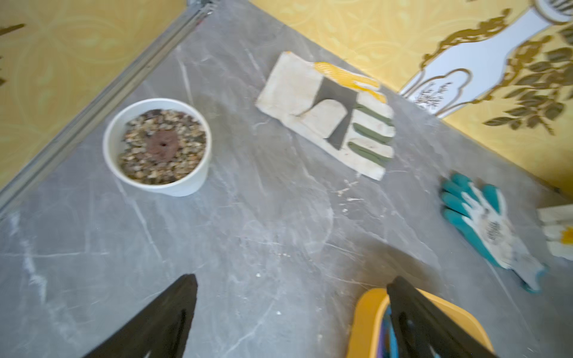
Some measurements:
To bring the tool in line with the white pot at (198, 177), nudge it left.
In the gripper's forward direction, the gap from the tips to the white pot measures 128 millimeters.
